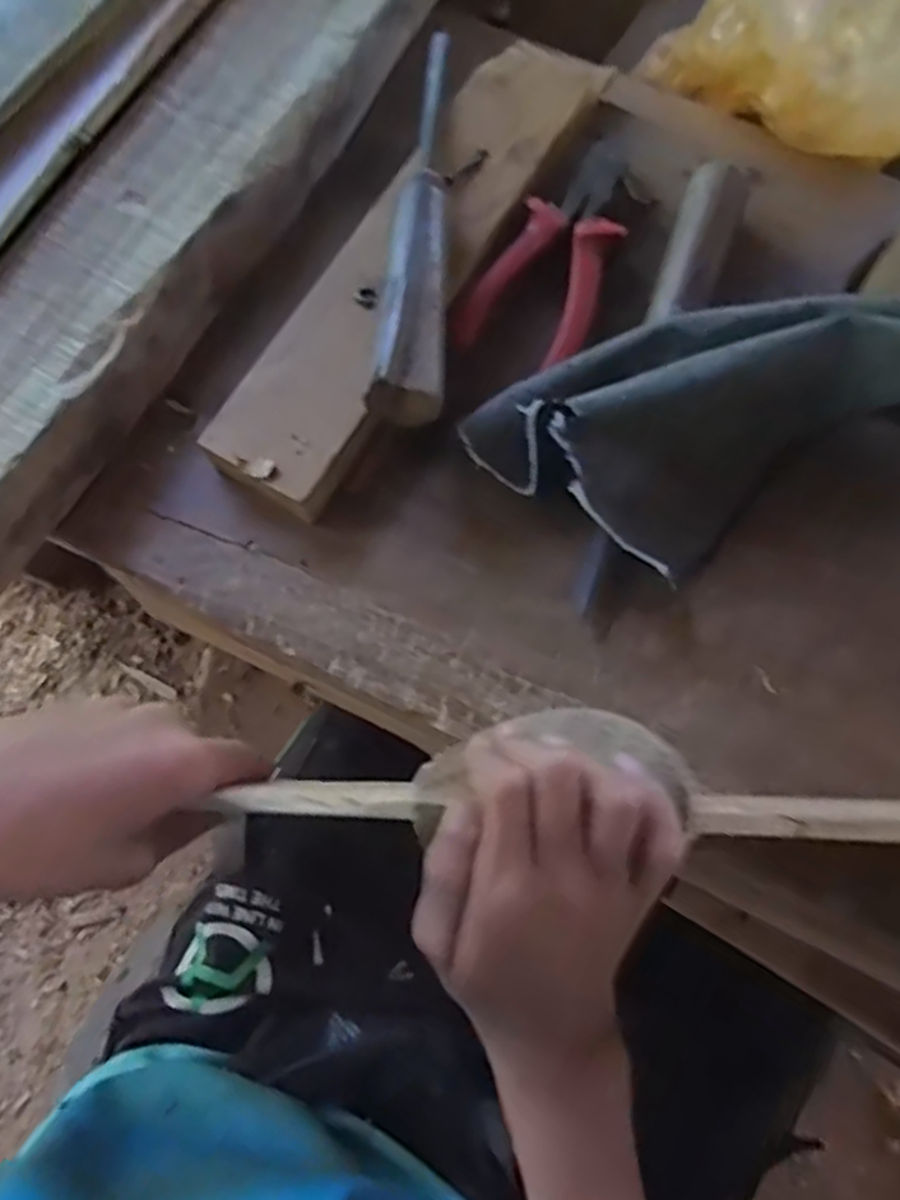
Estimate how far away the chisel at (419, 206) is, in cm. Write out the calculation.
Edges: (448, 37), (394, 425)
Actual size parallel to the image plane ≈ 18.2 cm
Apparent size = √((448 - 394)² + (425 - 37)²) = 392 px
Focal length ≈ 810 px
Distance = focal length · actual size / apparent size = 810 · 18.2 / 392 = 37.6 cm
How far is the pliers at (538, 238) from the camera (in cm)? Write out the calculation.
Edges: (601, 140), (467, 349)
Actual size parallel to the image plane ≈ 12.4 cm
Apparent size = √((601 - 467)² + (349 - 140)²) = 248 px
Distance = focal length · actual size / apparent size = 810 · 12.4 / 248 = 40.5 cm
